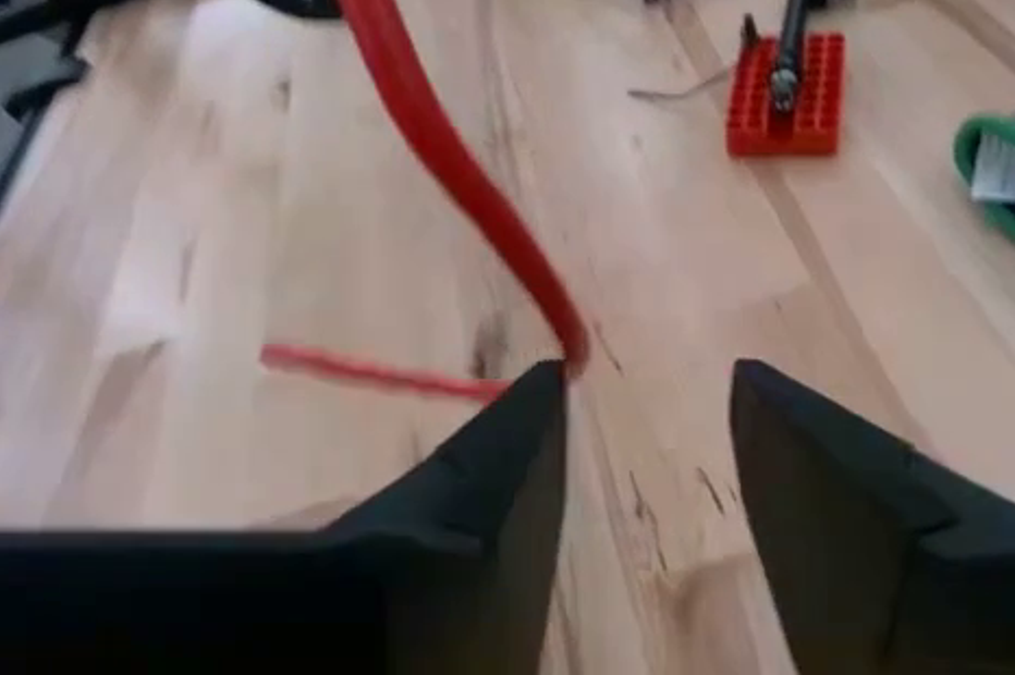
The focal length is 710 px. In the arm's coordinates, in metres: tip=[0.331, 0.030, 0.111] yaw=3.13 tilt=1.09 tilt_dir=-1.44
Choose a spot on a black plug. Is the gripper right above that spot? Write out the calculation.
Black plug: at (785, 88)
Spot straight below the gripper: (729, 610)
Offset right in the image ≈ 0.051 m
Offset up in the image ≈ 0.185 m
Image right, in the arm's axes = (cos(yaw), sin(yaw)) = (cos(3.13), sin(3.13)) = (-1.000, 0.012)
Image up, in the arm's axes = (-sin(yaw), cos(yaw)) = (-0.012, -1.000)
Move = offset right × image right + offset up × image up = 0.051 × (-1.000, 0.012) + 0.185 × (-0.012, -1.000) = (-0.053, -0.184) m
New position = tip + move = (0.331, 0.030) + (-0.053, -0.184) = (0.278, -0.154) m
Length of the move = √((-0.053)² + (-0.184)²) = 0.191 m
Lined up (within 0.02 m)? 0.191 ≥ 0.02, so no
